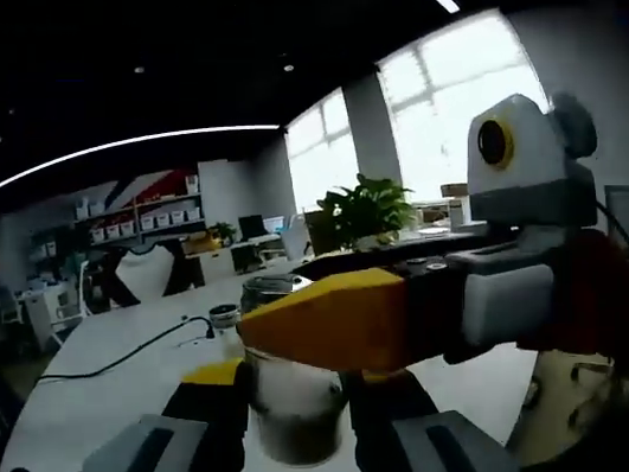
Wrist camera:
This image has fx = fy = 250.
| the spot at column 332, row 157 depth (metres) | 3.544 |
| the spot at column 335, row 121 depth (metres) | 3.306 |
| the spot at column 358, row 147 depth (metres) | 3.018 |
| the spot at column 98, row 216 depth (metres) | 3.609 |
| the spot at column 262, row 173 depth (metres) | 5.369 |
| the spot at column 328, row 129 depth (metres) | 3.466 |
